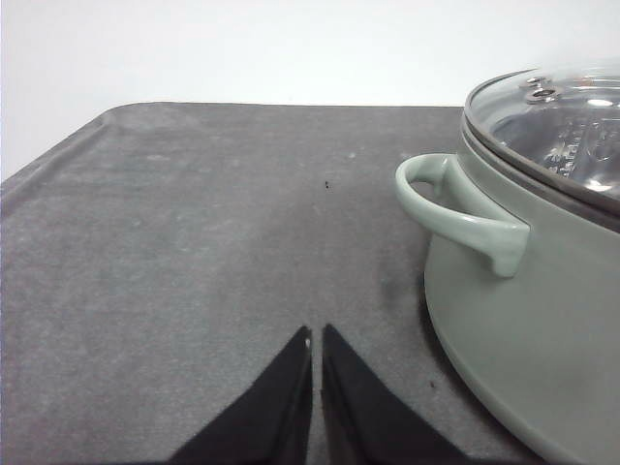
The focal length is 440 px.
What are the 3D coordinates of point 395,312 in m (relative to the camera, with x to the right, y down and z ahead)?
(0.051, 0.057, 0.309)

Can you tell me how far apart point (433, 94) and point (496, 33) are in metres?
0.12

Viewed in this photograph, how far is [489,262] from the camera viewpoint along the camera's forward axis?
187 millimetres

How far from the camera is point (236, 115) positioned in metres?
0.69

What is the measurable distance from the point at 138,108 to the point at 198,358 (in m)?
0.56

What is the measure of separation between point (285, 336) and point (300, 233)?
0.412ft

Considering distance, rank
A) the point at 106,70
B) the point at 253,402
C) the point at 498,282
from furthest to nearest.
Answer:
1. the point at 106,70
2. the point at 498,282
3. the point at 253,402

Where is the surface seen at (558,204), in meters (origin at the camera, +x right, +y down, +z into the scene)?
(0.083, -0.009, 0.156)

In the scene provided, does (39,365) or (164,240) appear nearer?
(39,365)

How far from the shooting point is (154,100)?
0.73 meters

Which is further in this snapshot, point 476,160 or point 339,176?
point 339,176

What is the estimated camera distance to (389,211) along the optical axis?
42.9cm

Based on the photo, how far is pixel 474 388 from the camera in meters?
0.23

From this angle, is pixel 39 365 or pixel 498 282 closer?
pixel 498 282

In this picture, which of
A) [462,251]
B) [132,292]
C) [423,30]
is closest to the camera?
[462,251]

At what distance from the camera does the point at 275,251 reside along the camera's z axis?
1.220 feet

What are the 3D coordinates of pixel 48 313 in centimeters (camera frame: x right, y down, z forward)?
(-19.1, 5.7, 30.9)

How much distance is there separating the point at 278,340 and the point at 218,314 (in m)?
0.05

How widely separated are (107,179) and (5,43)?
0.40 metres

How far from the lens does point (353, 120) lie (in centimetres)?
66.7

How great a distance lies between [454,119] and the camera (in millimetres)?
667

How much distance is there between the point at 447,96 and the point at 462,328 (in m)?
0.57

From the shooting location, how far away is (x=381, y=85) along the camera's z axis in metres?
0.70
